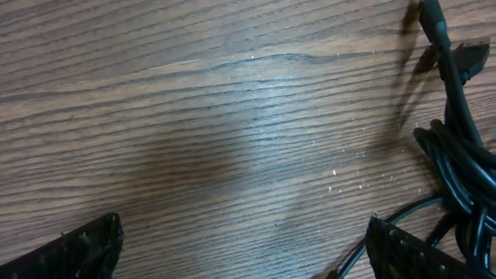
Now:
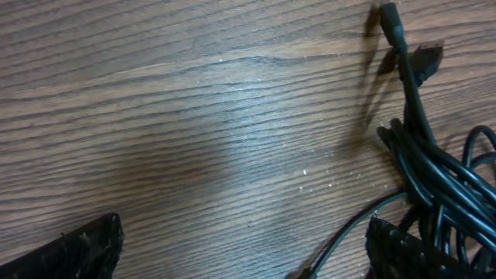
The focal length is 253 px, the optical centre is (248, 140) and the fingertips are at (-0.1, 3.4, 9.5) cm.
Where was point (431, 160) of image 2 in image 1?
[478, 163]
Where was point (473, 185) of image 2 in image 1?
out of view
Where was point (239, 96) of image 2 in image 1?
[269, 93]
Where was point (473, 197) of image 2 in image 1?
out of view
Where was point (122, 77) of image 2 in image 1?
[155, 73]
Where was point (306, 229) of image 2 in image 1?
[334, 230]
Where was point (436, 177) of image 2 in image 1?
[483, 182]
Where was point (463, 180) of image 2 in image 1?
out of view
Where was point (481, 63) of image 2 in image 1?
out of view
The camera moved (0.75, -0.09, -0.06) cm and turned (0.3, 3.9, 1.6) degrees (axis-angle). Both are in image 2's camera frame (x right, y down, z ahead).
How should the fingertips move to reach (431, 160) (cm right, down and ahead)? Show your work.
Match in image 1: (478, 163)
Lens distortion: small
Without the rotation = (478, 163) rotated by (-0.3, -3.9, -1.6) degrees = (449, 157)
Disparity in x = 449 - 431 = 18 px
Pixels from centre = 449 - 248 = 201 px
Depth = (focal length · move right - pixels from centre · move ahead) / disparity = (253 · 0.75 - 201 · (-0.06)) / 18 = (189.75 - (-12.06)) / 18 = 201.81 / 18 = 11.2 cm
Right of the camera = (x - centre x) · depth / focal length = (431 - 248) · 11.2 / 253 = 8.1 cm
Down from the camera = (y - centre y) · depth / focal length = (160 - 140) · 11.2 / 253 = 0.9 cm
Offset = (right, down, depth) - fingertips = (8.1, 0.9, 11.2) - (-0.1, 3.4, 9.5) = (8.2, -2.5, 1.7) cm
Between the fingers? no
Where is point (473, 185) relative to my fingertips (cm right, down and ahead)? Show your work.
Match in image 1: out of view, so can't triangulate
Depth by eye ≈ 10.3 cm
Right of the camera ≈ 9.3 cm
Down from the camera ≈ 1.9 cm
Offset = (right, down, depth) - fingertips = (9.3, 1.9, 10.3) - (-0.1, 3.4, 9.5) = (9.4, -1.5, 0.8) cm
Between the fingers? no
